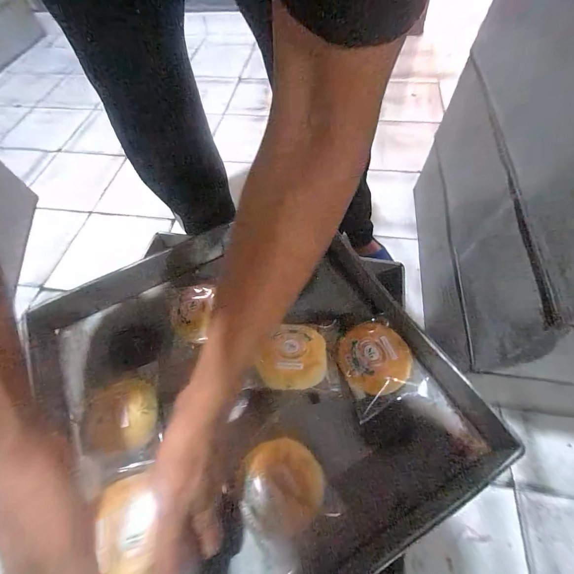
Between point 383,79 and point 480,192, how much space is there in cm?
48.4

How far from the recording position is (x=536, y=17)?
1.497ft

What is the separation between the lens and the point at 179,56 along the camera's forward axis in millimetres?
473

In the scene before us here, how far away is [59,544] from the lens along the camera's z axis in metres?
0.213

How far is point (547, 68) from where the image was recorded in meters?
0.425

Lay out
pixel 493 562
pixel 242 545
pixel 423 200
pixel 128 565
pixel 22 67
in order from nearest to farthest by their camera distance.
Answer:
pixel 128 565, pixel 242 545, pixel 493 562, pixel 423 200, pixel 22 67

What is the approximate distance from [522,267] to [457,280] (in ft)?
0.670

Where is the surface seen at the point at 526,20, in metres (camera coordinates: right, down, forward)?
(0.371, -0.411, 0.475)

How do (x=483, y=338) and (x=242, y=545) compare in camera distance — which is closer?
(x=242, y=545)

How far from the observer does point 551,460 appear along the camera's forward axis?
2.029 feet

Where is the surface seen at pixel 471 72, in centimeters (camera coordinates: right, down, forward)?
(40.4, -47.2, 67.5)

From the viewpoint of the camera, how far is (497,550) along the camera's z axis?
0.545 m

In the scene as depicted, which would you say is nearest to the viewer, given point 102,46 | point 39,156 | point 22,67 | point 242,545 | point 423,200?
point 242,545

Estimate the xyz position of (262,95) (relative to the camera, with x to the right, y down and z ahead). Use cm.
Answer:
(-10.8, -82.5, 132.7)

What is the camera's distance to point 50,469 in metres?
0.231

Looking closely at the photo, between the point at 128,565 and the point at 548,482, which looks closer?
the point at 128,565

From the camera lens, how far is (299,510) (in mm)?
311

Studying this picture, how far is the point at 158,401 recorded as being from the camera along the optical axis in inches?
15.49

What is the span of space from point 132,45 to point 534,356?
69.8cm

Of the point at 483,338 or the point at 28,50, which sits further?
the point at 28,50

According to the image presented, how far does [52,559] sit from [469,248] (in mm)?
680

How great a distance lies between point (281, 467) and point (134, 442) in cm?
18.1

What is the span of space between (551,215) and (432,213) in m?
0.444
